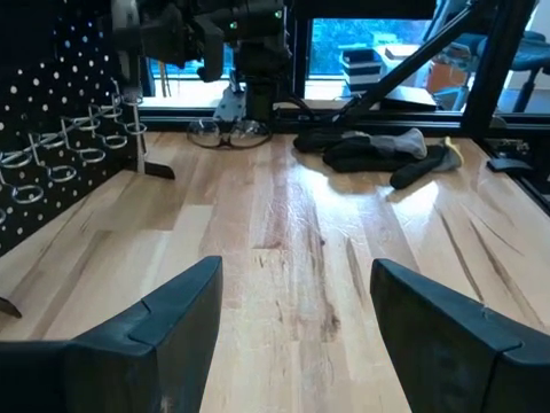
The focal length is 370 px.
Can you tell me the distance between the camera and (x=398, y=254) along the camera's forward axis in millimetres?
401

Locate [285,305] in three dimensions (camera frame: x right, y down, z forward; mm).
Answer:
(9, 90, 337)

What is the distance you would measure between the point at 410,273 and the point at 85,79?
0.422 m

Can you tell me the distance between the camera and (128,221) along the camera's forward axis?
0.431 meters

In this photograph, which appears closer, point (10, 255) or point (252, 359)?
point (252, 359)

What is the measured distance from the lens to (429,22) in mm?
943

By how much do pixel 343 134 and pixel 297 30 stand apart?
495 mm

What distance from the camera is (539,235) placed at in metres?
0.433

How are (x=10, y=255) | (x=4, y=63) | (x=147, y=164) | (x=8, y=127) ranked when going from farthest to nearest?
(x=147, y=164)
(x=10, y=255)
(x=8, y=127)
(x=4, y=63)

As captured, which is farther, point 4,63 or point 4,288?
point 4,288

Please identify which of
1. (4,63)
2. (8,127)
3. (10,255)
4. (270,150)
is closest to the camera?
(4,63)

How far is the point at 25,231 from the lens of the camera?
14.30 inches

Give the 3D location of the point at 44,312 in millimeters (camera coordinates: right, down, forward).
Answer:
(-207, 95, 317)

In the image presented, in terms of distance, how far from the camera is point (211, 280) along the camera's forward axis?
0.090 m

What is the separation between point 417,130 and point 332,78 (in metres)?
3.021

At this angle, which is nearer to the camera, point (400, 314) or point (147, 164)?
point (400, 314)

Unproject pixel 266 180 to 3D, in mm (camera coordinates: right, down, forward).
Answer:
(-13, -36, 518)

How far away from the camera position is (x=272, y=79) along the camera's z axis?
609 mm

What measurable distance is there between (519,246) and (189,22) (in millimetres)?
422

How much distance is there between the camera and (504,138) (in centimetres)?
64.8

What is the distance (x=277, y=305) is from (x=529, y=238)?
304 mm

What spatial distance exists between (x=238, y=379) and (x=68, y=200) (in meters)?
0.282

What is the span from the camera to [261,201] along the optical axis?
0.475m
